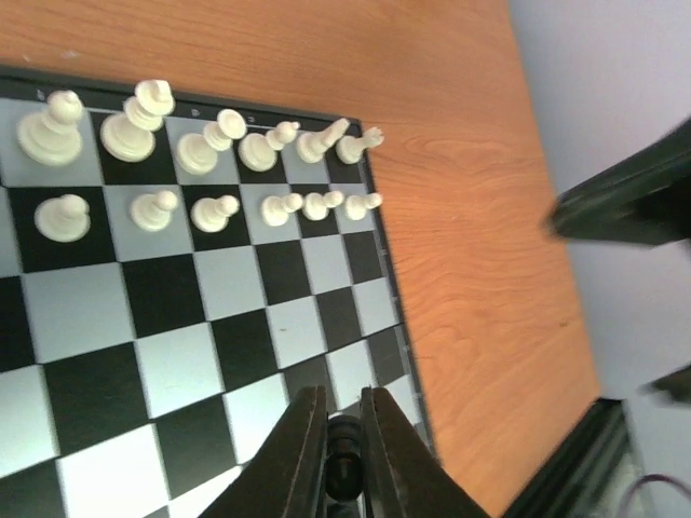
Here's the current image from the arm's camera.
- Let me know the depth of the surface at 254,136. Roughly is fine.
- 0.21 m
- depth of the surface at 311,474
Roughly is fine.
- 0.06 m
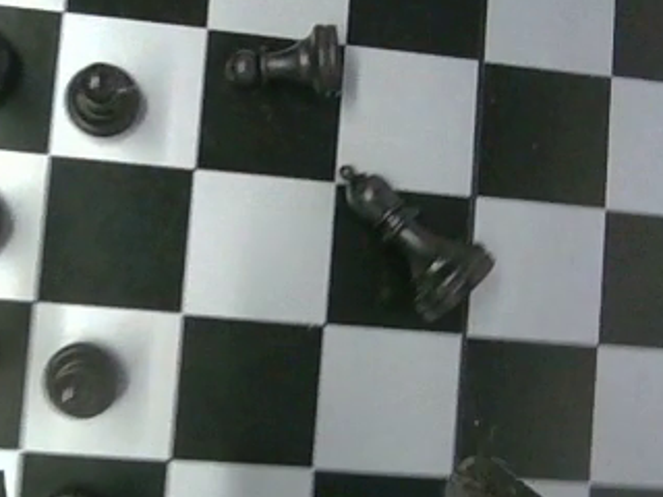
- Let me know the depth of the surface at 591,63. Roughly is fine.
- 0.20 m
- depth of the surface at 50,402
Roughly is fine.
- 0.17 m
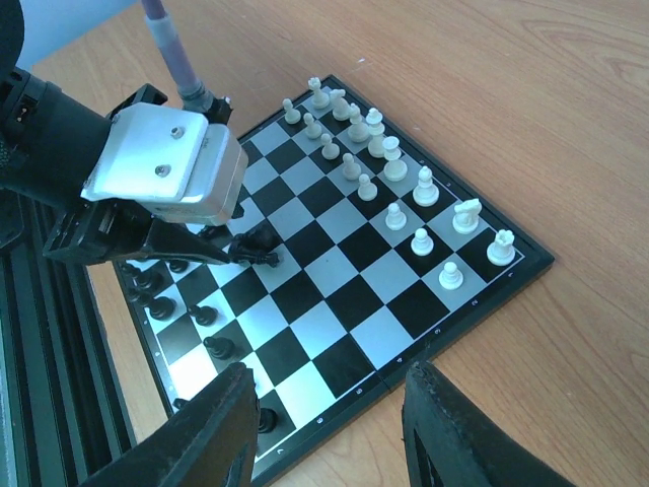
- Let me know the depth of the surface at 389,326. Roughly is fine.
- 0.27 m
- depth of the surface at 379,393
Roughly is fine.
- 0.26 m
